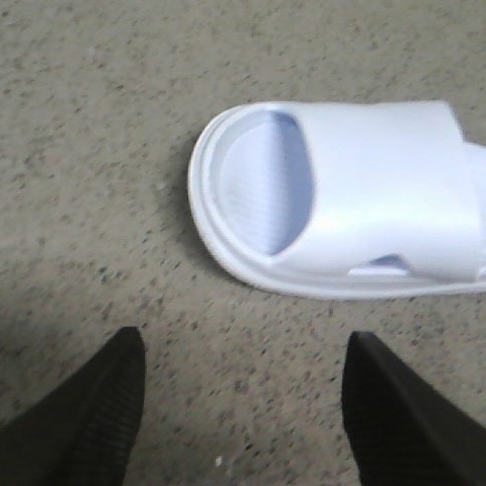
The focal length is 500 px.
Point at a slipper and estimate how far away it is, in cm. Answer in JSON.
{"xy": [320, 199], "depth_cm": 20.8}
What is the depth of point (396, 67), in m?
0.34
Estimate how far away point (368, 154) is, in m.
0.23
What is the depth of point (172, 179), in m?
0.23
